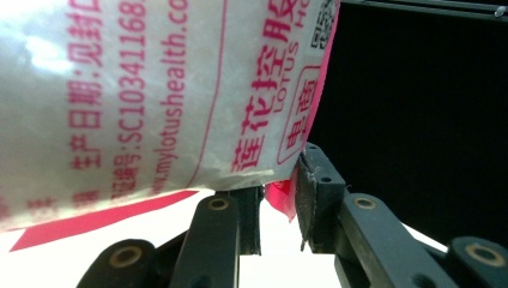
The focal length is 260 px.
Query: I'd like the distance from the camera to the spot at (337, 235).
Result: Seen from the camera, the spot at (337, 235) lies at a depth of 7.7 cm.
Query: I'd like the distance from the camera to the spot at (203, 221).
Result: Seen from the camera, the spot at (203, 221) lies at a depth of 6.4 cm.
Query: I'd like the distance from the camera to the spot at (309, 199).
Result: Seen from the camera, the spot at (309, 199) lies at a depth of 8.0 cm.
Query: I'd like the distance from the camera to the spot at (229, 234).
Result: Seen from the camera, the spot at (229, 234) lies at a depth of 6.0 cm.
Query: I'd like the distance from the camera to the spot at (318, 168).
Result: Seen from the camera, the spot at (318, 168) lies at a depth of 8.3 cm.
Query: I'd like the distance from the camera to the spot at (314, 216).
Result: Seen from the camera, the spot at (314, 216) lies at a depth of 7.7 cm.
